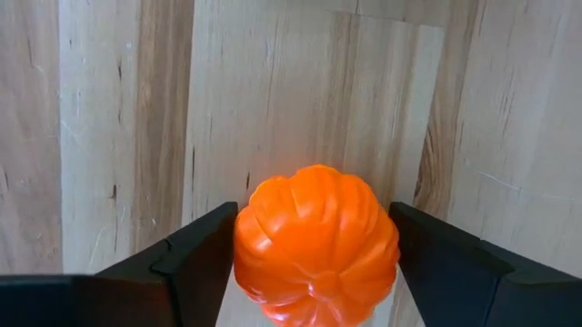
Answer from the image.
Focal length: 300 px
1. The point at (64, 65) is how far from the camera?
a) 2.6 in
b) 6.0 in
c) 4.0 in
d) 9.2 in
c)
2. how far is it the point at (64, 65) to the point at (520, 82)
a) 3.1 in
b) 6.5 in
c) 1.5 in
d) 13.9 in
b)
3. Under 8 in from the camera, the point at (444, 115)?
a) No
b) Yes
b)
